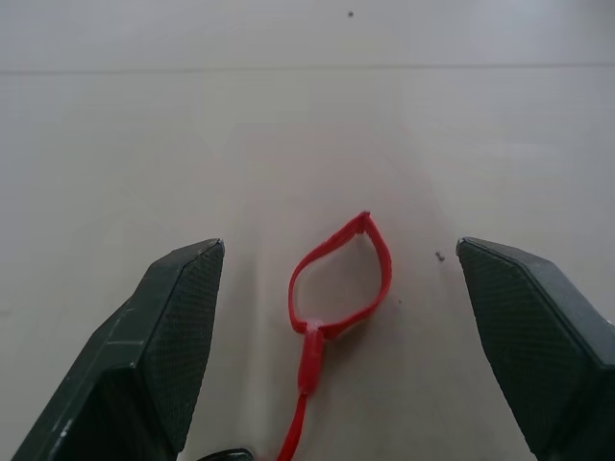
<question>Tell me: the spot at (423, 232) or the spot at (215, 263), which is nearer the camera? Use a full sentence.</question>
<answer>Of the spot at (423, 232) and the spot at (215, 263), the camera is closer to the spot at (215, 263).</answer>
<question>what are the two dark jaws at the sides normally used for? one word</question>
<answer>gripping</answer>
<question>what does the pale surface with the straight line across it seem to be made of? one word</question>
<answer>tile</answer>
<question>The spot at (433, 396) or the red keychain at (337, 279): which one is farther away from the camera? Use a full sentence.</question>
<answer>Comparing the spot at (433, 396) with the red keychain at (337, 279), the object at greater depth is the red keychain at (337, 279).</answer>
<question>Out of the spot at (278, 437) and the spot at (577, 433), which one is the farther away? Use a full sentence.</question>
<answer>From the camera's viewpoint, the farther of the spot at (278, 437) and the spot at (577, 433) is the spot at (278, 437).</answer>
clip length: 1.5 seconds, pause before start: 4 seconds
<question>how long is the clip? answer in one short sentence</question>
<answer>the clip is 1.5 seconds long.</answer>
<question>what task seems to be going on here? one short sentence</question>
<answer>it looks like a gripper is about to pick up a red looped strap.</answer>
